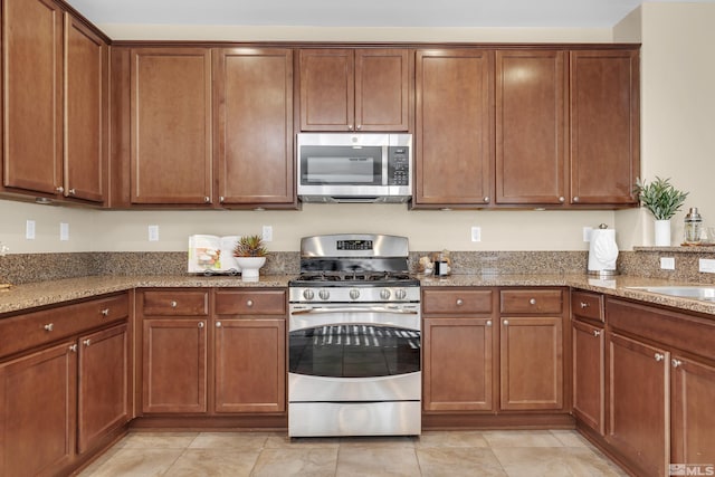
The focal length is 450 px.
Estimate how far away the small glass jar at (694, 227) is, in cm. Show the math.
Opposite edges: (693, 207), (692, 243)
Actual size ≈ 21.5 cm
Apparent size = √((693 − 692)² + (243 − 207)²) = 36 px
Distance from the camera = focal length × actual size / apparent size = 450 × 21.5 / 36 = 268.8 cm
